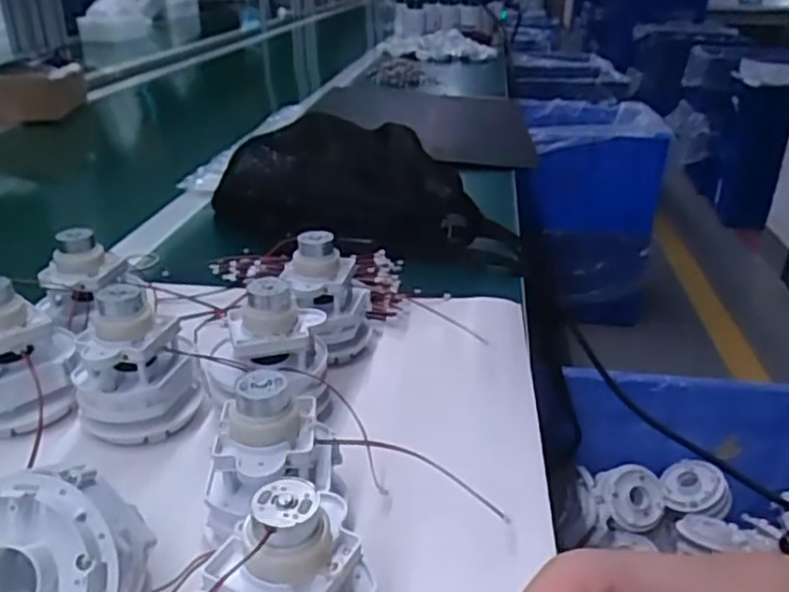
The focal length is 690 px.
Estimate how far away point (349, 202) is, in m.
0.60
